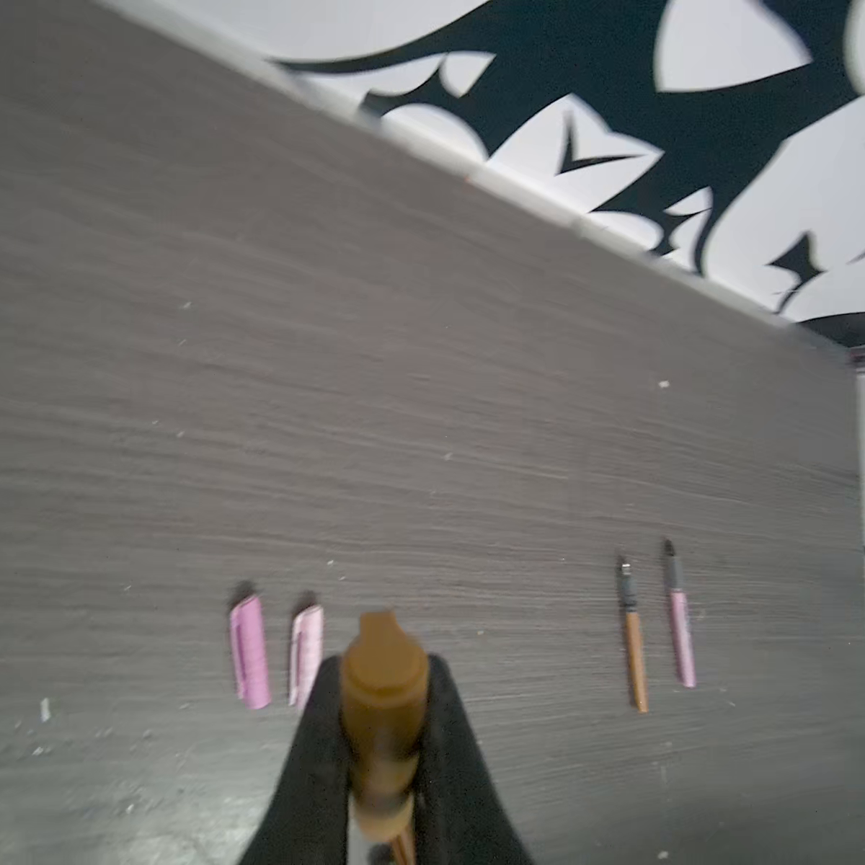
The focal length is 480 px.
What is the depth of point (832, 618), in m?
0.564
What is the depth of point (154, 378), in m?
0.286
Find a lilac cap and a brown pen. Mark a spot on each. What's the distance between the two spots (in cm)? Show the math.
Lilac cap: at (247, 617), depth ≈ 28.4 cm
Brown pen: at (627, 581), depth ≈ 42.5 cm
Difference across the image ≈ 29.6 cm
Depth difference = 42.5 - 28.4 = 14.1 cm
Total distance = sqrt(difference across the image^2 + depth difference^2) = sqrt(29.6^2 + 14.1^2) = 32.8 cm
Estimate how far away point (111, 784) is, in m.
0.256
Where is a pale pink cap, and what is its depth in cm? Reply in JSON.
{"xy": [305, 650], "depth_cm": 29.6}
